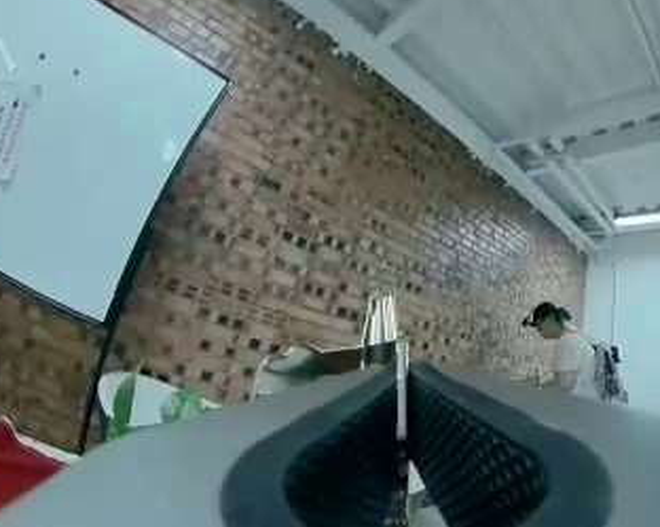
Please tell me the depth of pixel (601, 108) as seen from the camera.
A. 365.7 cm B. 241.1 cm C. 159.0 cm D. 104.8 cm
C. 159.0 cm
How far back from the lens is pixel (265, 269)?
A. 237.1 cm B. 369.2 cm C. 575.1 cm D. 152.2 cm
D. 152.2 cm
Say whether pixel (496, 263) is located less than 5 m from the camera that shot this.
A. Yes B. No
A. Yes
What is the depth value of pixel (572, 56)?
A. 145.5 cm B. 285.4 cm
A. 145.5 cm
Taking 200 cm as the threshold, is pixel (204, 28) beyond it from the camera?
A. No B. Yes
A. No
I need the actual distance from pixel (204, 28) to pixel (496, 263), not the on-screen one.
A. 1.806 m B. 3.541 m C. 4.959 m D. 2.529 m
D. 2.529 m
